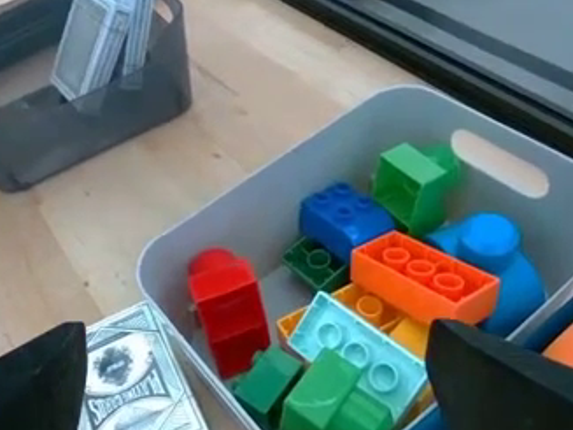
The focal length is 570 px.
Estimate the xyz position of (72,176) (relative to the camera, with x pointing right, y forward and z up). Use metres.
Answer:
(-0.167, 0.425, 0.030)

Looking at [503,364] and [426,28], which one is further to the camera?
[426,28]

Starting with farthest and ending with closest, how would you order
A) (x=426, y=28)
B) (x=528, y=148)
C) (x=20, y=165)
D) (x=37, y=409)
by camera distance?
(x=426, y=28) > (x=20, y=165) > (x=528, y=148) > (x=37, y=409)

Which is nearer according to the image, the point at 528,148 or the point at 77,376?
the point at 77,376

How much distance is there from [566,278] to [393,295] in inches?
3.32

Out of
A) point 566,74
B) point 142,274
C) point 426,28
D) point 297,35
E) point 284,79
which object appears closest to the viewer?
point 142,274

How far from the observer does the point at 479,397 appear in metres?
0.09

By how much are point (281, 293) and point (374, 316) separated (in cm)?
6.3

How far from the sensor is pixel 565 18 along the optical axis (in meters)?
1.94

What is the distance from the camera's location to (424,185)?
0.998ft

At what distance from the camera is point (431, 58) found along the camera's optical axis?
45.0cm

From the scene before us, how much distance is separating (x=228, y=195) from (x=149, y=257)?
2.07 inches

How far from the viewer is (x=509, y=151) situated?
310 millimetres

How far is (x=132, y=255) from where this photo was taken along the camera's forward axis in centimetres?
36.9

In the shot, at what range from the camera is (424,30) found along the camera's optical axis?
1.97 meters

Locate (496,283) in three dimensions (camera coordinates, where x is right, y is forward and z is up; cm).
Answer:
(9.4, 27.3, -3.2)

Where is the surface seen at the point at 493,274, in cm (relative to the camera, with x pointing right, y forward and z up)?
(9.7, 28.8, -2.9)

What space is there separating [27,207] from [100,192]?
58 millimetres

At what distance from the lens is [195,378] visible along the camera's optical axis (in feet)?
0.98

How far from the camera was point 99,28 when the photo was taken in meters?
0.44

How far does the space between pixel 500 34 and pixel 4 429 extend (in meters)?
2.06

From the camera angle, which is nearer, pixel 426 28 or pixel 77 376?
pixel 77 376

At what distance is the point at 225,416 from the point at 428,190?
0.16 m
